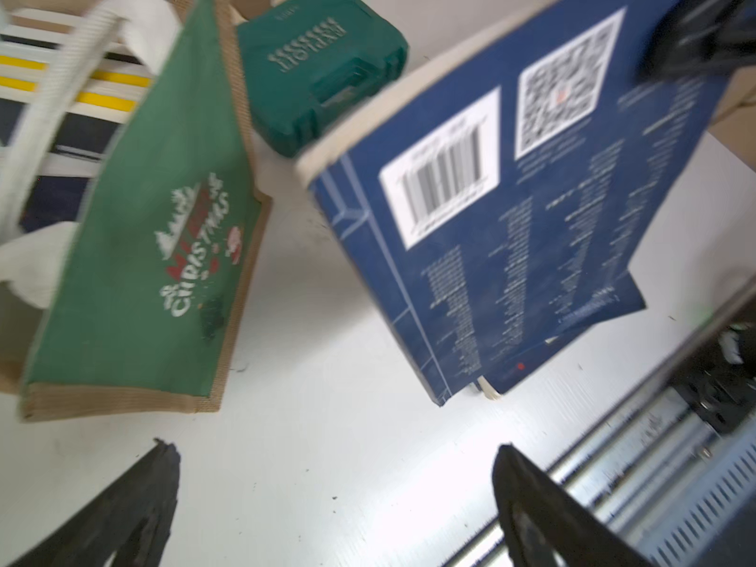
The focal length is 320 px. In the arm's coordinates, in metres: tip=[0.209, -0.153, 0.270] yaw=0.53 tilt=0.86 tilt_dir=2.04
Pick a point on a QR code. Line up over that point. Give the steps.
QR code: at (562, 81)
Spot straight below the gripper: (321, 432)
Offset right in the picture ~ 0.061 m
Offset up in the picture ~ 0.093 m
Picture right, in the arm's axes = (cos(yaw), sin(yaw)) = (cos(0.53), sin(0.53)) = (0.863, 0.506)
Picture up, in the arm's axes = (-sin(yaw), cos(yaw)) = (-0.506, 0.863)
Move = offset right * picture right + offset up * picture up = 0.061 * (0.863, 0.506) + 0.093 * (-0.506, 0.863) = (0.006, 0.111) m
Goal = tip + move = (0.209, -0.153) + (0.006, 0.111) = (0.215, -0.042) m
Length of the move = sqrt(0.006**2 + 0.111**2) = 0.111 m
Lined up before the move (within 0.02 m)? 0.111 >= 0.02, so no
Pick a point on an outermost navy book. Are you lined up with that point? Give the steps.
Outermost navy book: at (489, 185)
Spot straight below the gripper: (321, 432)
Offset right in the picture ~ 0.050 m
Offset up in the picture ~ 0.078 m
Picture right, in the arm's axes = (cos(yaw), sin(yaw)) = (cos(0.53), sin(0.53)) = (0.863, 0.506)
Picture up, in the arm's axes = (-sin(yaw), cos(yaw)) = (-0.506, 0.863)
Move = offset right * picture right + offset up * picture up = 0.050 * (0.863, 0.506) + 0.078 * (-0.506, 0.863) = (0.004, 0.093) m
Goal = tip + move = (0.209, -0.153) + (0.004, 0.093) = (0.213, -0.060) m
Length of the move = sqrt(0.004**2 + 0.093**2) = 0.093 m
Lined up (within 0.02 m)? 0.093 >= 0.02, so no
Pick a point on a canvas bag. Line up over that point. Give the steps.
Canvas bag: at (174, 193)
Spot straight below the gripper: (321, 432)
Offset right in the picture ~ -0.103 m
Offset up in the picture ~ 0.143 m
Picture right, in the arm's axes = (cos(yaw), sin(yaw)) = (cos(0.53), sin(0.53)) = (0.863, 0.506)
Picture up, in the arm's axes = (-sin(yaw), cos(yaw)) = (-0.506, 0.863)
Move = offset right * picture right + offset up * picture up = -0.103 * (0.863, 0.506) + 0.143 * (-0.506, 0.863) = (-0.161, 0.071) m
Goal = tip + move = (0.209, -0.153) + (-0.161, 0.071) = (0.048, -0.082) m
Length of the move = sqrt((-0.161)**2 + 0.071**2) = 0.176 m
Lined up before the move (within 0.02 m)? 0.176 >= 0.02, so no
